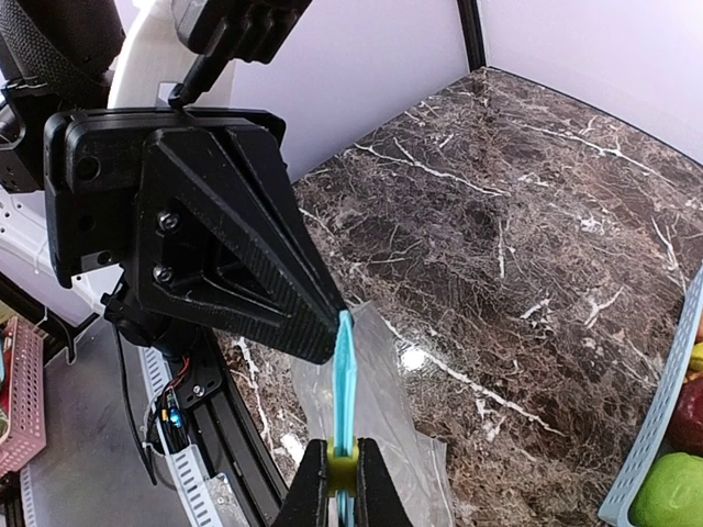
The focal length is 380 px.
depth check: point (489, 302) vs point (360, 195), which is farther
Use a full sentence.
Looking at point (489, 302) and point (360, 195), the one further back is point (360, 195).
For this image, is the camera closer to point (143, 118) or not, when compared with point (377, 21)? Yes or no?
Yes
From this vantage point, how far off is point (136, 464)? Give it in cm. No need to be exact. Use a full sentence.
The camera is separated from point (136, 464) by 39cm.
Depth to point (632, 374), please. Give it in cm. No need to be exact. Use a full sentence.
The estimated depth of point (632, 374) from the camera is 28cm.
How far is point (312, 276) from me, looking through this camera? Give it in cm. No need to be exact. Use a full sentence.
Point (312, 276) is at a depth of 10cm.
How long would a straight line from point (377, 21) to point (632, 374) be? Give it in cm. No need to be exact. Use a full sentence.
Measured in 3D, the distance from point (377, 21) to point (632, 374) is 64cm.
